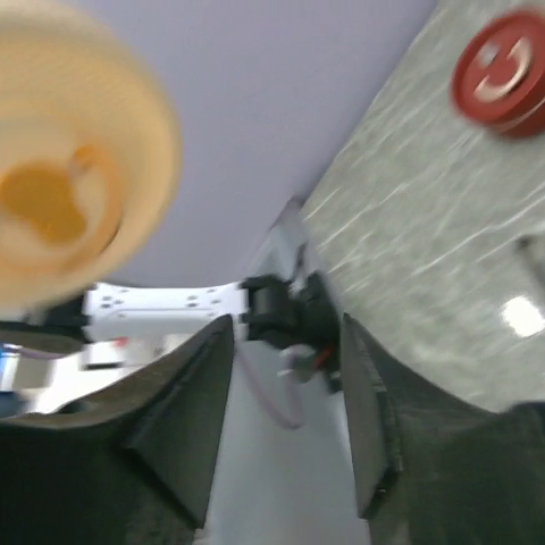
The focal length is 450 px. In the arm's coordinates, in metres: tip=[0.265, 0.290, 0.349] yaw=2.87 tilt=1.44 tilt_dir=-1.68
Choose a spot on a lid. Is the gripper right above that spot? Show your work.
Lid: at (57, 150)
Spot straight below the gripper: right of the picture
Error right in the picture ≈ -0.026 m
Error up in the picture ≈ 0.054 m
Picture right, in the arm's axes = (cos(yaw), sin(yaw)) = (cos(2.87), sin(2.87)) = (-0.963, 0.268)
Picture up, in the arm's axes = (-sin(yaw), cos(yaw)) = (-0.268, -0.963)
Move = error right × picture right + error up × picture up = -0.026 × (-0.963, 0.268) + 0.054 × (-0.268, -0.963) = (0.011, -0.059) m
New position = tip + move = (0.265, 0.290) + (0.011, -0.059) = (0.276, 0.231) m
Length of the move = √(0.011² + (-0.059)²) = 0.060 m
Lined up (within 0.02 m)? 0.060 ≥ 0.02, so no
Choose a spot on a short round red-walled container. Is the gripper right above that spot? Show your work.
Short round red-walled container: at (518, 73)
Spot straight below the gripper: right of the picture
Error right in the picture ≈ 0.007 m, after correcting for the viewing angle (in raw pixels, the point is left of the landing spot)
Error up in the picture ≈ 0.313 m
Picture right, in the arm's axes = (cos(yaw), sin(yaw)) = (cos(2.87), sin(2.87)) = (-0.963, 0.268)
Picture up, in the arm's axes = (-sin(yaw), cos(yaw)) = (-0.268, -0.963)
Move = error right × picture right + error up × picture up = 0.007 × (-0.963, 0.268) + 0.313 × (-0.268, -0.963) = (-0.091, -0.300) m
New position = tip + move = (0.265, 0.290) + (-0.091, -0.300) = (0.174, -0.010) m
Length of the move = √((-0.091)² + (-0.300)²) = 0.313 m
Lined up (within 0.02 m)? 0.313 ≥ 0.02, so no
